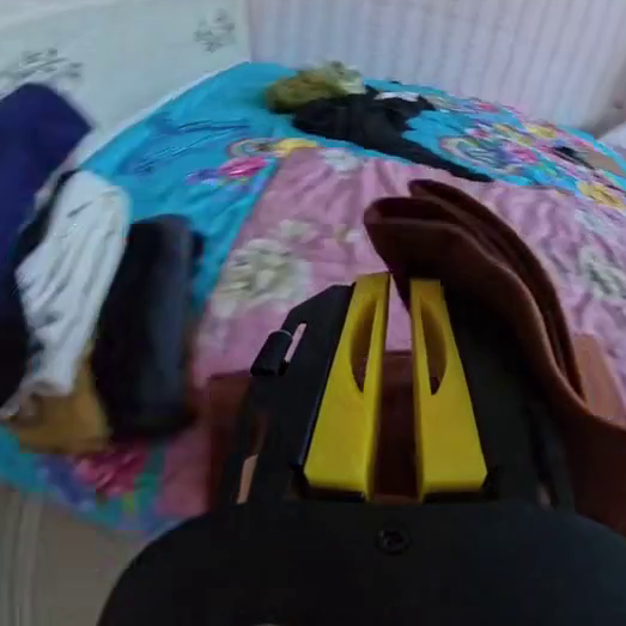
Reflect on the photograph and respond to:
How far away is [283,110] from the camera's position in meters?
1.094

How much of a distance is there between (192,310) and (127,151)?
25.45 inches

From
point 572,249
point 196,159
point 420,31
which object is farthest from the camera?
point 420,31

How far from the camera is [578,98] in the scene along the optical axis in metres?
1.389

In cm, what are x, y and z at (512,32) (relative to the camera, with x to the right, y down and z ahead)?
(103.3, -159.8, 123.1)

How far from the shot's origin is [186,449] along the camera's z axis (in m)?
0.366

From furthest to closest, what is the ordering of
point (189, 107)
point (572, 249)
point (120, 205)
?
point (189, 107) > point (572, 249) > point (120, 205)

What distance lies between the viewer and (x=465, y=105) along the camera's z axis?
4.682 feet

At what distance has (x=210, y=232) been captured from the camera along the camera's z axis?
24.92 inches

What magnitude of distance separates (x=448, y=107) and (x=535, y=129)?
51.5cm

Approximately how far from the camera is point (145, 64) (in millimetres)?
871

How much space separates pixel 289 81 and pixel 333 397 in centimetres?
139.0

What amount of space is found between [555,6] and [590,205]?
1.436 m

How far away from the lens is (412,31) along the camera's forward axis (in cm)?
139.3

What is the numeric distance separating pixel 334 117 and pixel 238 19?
1.095 m

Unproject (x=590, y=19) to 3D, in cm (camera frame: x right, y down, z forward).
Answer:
(149.5, -172.1, 97.9)

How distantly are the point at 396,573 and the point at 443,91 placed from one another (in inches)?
84.75

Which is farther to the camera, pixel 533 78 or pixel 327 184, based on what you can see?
pixel 533 78

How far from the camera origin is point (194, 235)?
0.551 metres

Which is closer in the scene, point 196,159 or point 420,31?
point 196,159

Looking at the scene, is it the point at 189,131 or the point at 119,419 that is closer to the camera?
the point at 119,419

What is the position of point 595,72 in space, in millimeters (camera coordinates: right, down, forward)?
(1675, -1510, 1214)

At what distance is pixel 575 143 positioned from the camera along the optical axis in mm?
1273
